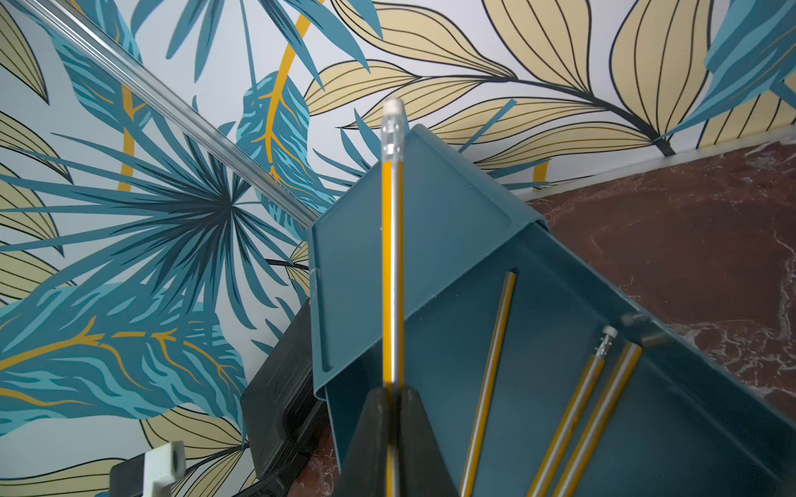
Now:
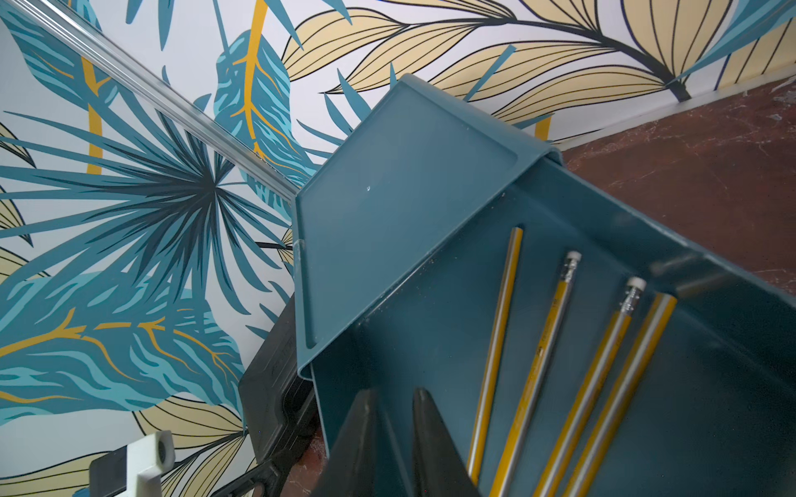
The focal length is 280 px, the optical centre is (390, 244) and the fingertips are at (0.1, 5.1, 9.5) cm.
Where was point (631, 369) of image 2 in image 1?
[603, 406]
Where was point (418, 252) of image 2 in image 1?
[425, 294]
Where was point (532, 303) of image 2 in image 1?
[522, 339]
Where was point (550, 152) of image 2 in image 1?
[538, 220]
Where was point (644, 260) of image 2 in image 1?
[616, 312]
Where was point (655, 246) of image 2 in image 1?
[621, 305]
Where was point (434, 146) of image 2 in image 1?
[441, 198]
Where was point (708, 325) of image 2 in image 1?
[666, 373]
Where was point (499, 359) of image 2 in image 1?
[492, 388]
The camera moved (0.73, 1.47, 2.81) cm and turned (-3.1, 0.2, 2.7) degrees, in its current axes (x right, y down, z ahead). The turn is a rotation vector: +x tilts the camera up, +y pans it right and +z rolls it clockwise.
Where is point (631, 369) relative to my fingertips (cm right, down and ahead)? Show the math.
Match in image 1: (603, 406)
Lens distortion: small
Corrected for the turn = (603, 406) rotated by (3.1, -0.2, -2.7) degrees = (602, 376)
Parallax in x = 602 - 631 = -29 px
Pixels from centre = 602 - 390 = 212 px
Depth = (focal length * move right - pixels from centre * move ahead) / parallax = (280 * 0.73 - 212 * 2.81) / (-29) = (204.4 - 595.72) / (-29) = -391.32 / (-29) = 13.5 cm
Right of the camera: about 11.6 cm
Down from the camera: about 5.6 cm
Offset = (right, down, depth) - fingertips = (11.6, 5.6, 13.5) - (0.1, 5.1, 9.5) = (11.5, 0.5, 4.0) cm
Would closing now pinch that exact spot? no
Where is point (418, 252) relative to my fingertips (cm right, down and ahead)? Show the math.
Match in image 1: (425, 294)
Lens distortion: small, but non-square pixels can throw off triangulation
Estimated depth: about 15.7 cm
Right of the camera = (x - centre x) * depth / focal length = (418 - 390) * 15.7 / 280 = 1.6 cm
Down from the camera = (y - centre y) * depth / focal length = (252 - 244) * 15.7 / 280 = 0.4 cm
Offset = (right, down, depth) - fingertips = (1.6, 0.4, 15.7) - (0.1, 5.1, 9.5) = (1.5, -4.7, 6.2) cm
Would closing now pinch that exact spot? no
